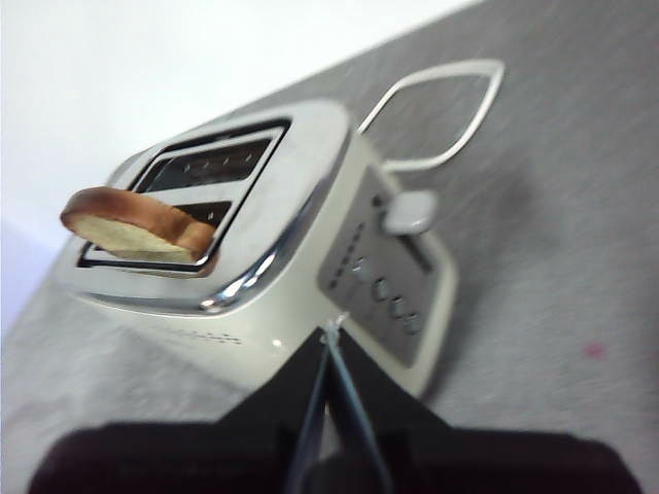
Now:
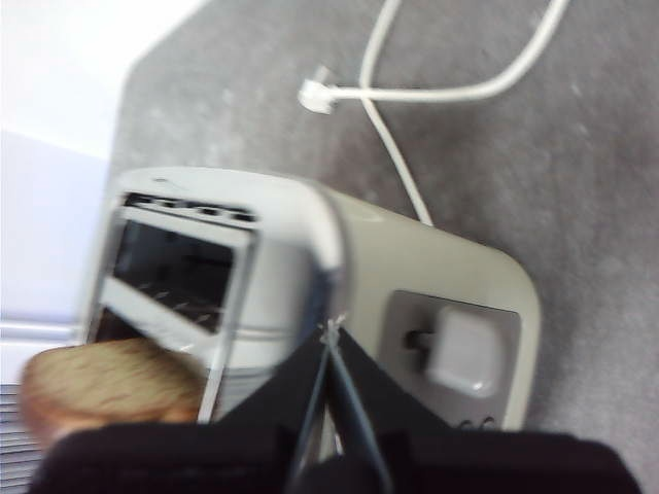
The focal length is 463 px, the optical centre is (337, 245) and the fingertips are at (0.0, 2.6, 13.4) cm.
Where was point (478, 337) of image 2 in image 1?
[420, 199]
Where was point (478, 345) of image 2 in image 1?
[419, 203]
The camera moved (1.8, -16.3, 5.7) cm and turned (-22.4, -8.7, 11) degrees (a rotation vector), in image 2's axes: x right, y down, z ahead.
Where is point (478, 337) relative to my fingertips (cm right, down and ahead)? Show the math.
Match in image 1: (420, 199)
Lens distortion: small
Without the rotation = (420, 199) rotated by (22.4, 8.7, -11) degrees = (481, -34)
Disparity in y = -34 − 337 = -371 px
Pixels from centre = -34 − 245 = -279 px
Depth = (focal length × move down − pixels from centre × move ahead) ÷ disparity = (463 × (-16.3) − (-279) × 5.7) ÷ (-371) = (-7546.9 − (-1590.3)) ÷ (-371) = -5956.6 ÷ (-371) = 16.1 cm
Right of the camera = (x − centre x) × depth ÷ focal length = (478 − 337) × 16.1 ÷ 463 = 4.9 cm
Down from the camera = (y − centre y) × depth ÷ focal length = (337 − 245) × 16.1 ÷ 463 = 3.2 cm
From the fingertips = (right, down, depth) − fingertips = (4.9, 3.2, 16.1) − (0.0, 2.6, 13.4) = (4.9, 0.6, 2.7) cm
Between the fingers? no
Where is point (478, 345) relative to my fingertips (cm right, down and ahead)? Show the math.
Match in image 1: (419, 203)
Lens distortion: small
Without the rotation = (419, 203) rotated by (22.4, 8.7, -11) degrees = (480, -29)
Disparity in y = -29 − 345 = -374 px
Pixels from centre = -29 − 245 = -274 px
Depth = (focal length × move down − pixels from centre × move ahead) ÷ disparity = (463 × (-16.3) − (-274) × 5.7) ÷ (-374) = (-7546.9 − (-1561.8)) ÷ (-374) = -5985.1 ÷ (-374) = 16.0 cm
Right of the camera = (x − centre x) × depth ÷ focal length = (478 − 337) × 16.0 ÷ 463 = 4.9 cm
Down from the camera = (y − centre y) × depth ÷ focal length = (345 − 245) × 16.0 ÷ 463 = 3.5 cm
From the fingertips = (right, down, depth) − fingertips = (4.9, 3.5, 16.0) − (0.0, 2.6, 13.4) = (4.9, 0.9, 2.6) cm
Between the fingers? no
